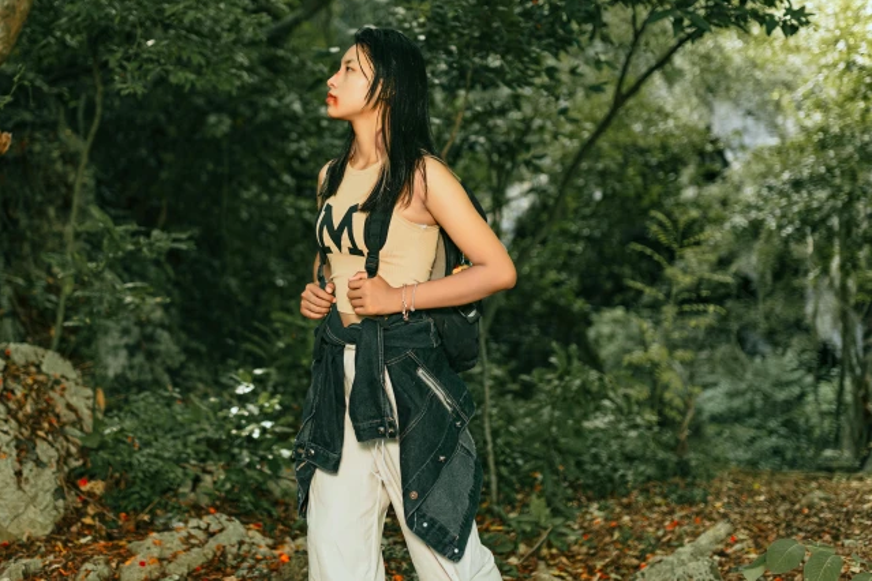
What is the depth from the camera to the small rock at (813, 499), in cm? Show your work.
Edge pixels: (799, 504), (829, 493)
True span across the view ≈ 20.0 cm
Span in the image = √((829 - 799)² + (504 - 493)²) = 32 px
Focal length ≈ 990 px
Depth = focal length · true span / span in the image = 990 · 20.0 / 32 = 618.8 cm
